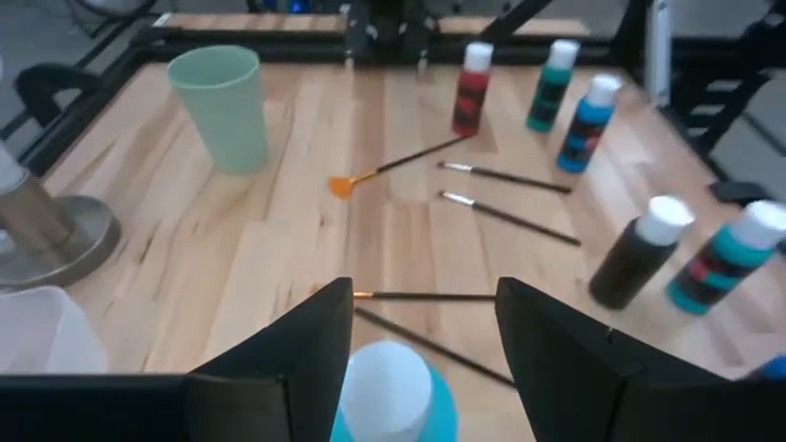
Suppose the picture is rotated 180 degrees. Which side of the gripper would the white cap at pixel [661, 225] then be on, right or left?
Left
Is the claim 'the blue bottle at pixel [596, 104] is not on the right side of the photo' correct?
No
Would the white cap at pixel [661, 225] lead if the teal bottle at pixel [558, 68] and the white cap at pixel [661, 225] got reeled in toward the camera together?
Yes
